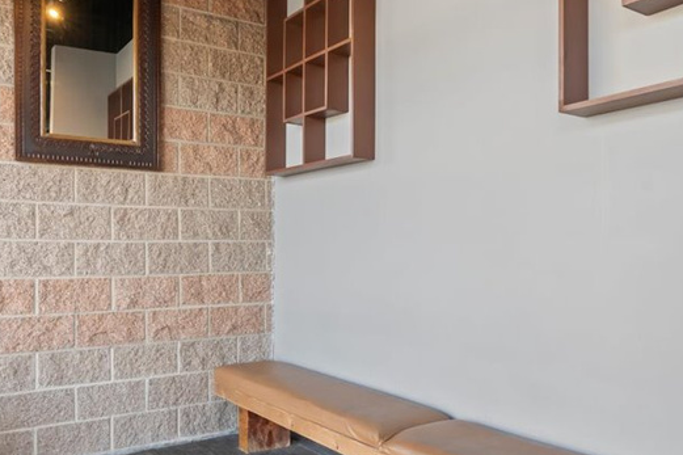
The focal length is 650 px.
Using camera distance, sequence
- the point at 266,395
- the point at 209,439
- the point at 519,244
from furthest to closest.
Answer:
the point at 209,439, the point at 266,395, the point at 519,244

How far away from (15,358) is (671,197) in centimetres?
298

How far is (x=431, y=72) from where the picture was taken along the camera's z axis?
2.95 metres

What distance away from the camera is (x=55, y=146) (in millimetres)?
3307

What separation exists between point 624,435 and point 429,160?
4.50ft

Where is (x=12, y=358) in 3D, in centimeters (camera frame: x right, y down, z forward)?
(-167, 67, 315)

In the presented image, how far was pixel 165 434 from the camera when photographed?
3614mm

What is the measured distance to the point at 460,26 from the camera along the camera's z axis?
283cm

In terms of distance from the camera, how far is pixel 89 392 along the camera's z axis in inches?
133

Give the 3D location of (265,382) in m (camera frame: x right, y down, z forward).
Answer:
(-0.39, 0.79, 3.24)

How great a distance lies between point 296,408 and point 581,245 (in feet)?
4.63

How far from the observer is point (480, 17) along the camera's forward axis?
8.97 ft

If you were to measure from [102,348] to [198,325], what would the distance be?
0.57m

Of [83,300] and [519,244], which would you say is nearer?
[519,244]

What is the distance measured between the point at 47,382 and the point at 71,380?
12 centimetres

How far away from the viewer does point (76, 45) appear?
3424mm

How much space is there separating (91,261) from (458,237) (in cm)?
195

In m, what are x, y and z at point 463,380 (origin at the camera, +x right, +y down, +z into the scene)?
(0.50, 0.64, 2.72)

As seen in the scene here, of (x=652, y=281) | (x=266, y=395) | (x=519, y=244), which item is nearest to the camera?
(x=652, y=281)

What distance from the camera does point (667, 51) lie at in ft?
6.90

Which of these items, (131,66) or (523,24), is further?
(131,66)

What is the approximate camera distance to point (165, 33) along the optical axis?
12.2 feet

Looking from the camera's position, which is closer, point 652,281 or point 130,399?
point 652,281
